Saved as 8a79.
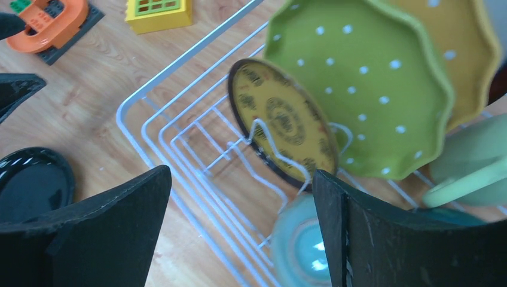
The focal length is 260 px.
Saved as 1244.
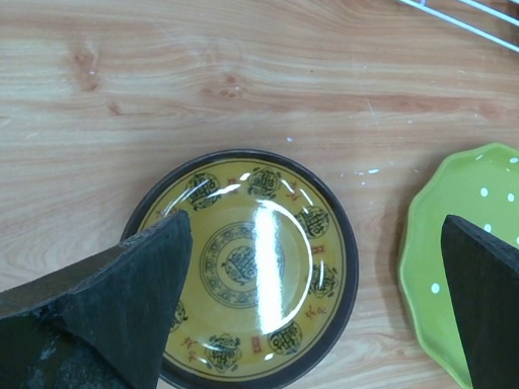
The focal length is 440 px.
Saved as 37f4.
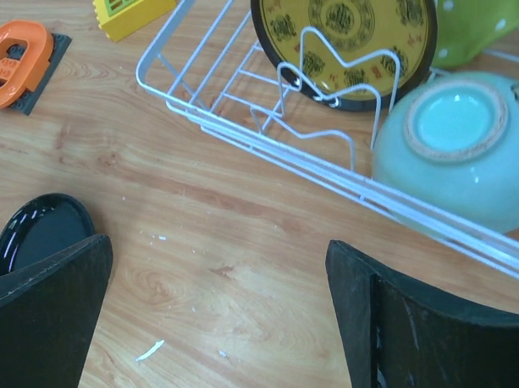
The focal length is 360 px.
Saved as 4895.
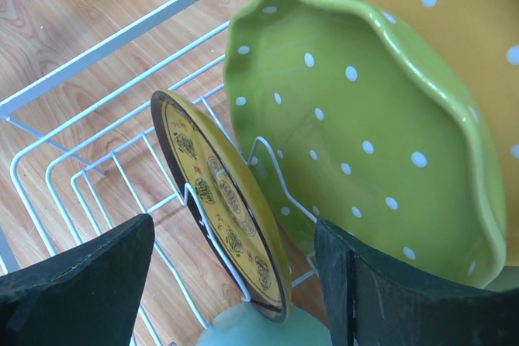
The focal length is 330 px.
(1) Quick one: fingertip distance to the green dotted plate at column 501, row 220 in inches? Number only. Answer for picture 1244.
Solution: 10.3
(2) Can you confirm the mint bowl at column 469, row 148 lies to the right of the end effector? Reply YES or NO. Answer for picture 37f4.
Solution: YES
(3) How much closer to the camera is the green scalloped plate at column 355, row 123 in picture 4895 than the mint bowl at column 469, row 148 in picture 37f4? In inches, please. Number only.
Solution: 1.7
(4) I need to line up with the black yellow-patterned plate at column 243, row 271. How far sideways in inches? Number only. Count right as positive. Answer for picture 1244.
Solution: -1.9
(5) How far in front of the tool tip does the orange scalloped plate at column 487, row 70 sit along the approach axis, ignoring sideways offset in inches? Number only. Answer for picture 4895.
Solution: 1.8
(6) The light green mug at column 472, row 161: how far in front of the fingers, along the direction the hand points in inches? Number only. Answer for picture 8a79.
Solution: 1.9
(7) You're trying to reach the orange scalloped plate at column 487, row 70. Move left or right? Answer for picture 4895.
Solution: right
